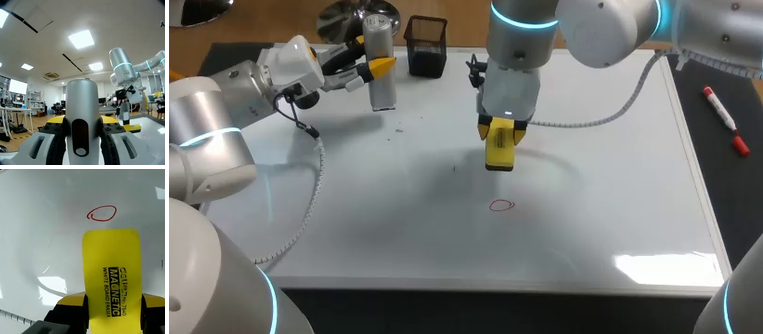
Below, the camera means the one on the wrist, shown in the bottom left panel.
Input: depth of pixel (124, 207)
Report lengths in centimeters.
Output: It's 16.7 cm away.
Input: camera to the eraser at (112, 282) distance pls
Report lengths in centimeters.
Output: The camera is 9.0 cm from the eraser at (112, 282).
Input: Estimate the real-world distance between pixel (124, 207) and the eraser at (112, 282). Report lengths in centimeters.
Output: It's about 12.6 cm.
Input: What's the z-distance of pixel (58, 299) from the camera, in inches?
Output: 7.2 in.
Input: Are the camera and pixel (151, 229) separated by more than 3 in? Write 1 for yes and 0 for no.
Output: 1
